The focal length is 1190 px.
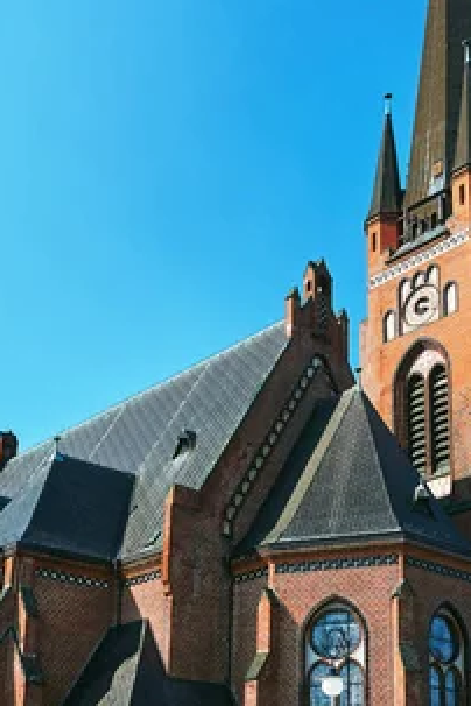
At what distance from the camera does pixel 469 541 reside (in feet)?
123

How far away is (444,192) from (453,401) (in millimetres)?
8542

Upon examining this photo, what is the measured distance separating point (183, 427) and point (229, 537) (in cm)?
648

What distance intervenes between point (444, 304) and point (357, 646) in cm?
1518

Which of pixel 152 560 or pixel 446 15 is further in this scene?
pixel 446 15

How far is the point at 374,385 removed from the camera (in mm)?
45170

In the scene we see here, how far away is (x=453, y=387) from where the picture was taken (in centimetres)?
4164

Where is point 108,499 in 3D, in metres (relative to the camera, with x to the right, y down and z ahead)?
(-4.35, 5.03, 40.63)

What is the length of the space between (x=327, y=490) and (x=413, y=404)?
358 inches

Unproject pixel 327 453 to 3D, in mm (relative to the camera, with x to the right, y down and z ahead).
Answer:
(2859, 3121, 37020)

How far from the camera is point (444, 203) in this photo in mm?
45021

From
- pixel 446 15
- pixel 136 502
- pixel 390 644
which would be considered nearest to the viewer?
pixel 390 644

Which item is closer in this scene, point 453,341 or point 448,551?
point 448,551

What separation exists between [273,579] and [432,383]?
1179 centimetres

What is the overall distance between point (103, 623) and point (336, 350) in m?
12.5

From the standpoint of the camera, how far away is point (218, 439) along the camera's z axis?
1519 inches

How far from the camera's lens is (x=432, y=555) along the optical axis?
3381 centimetres

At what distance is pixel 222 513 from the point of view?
3668 centimetres

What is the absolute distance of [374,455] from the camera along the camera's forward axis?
35.9 meters

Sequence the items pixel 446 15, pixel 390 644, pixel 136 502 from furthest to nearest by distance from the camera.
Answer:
pixel 446 15 > pixel 136 502 > pixel 390 644

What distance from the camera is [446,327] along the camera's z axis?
4275cm

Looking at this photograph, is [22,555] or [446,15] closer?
[22,555]

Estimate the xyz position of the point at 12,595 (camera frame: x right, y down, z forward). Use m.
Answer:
(-6.66, 7.25, 35.31)
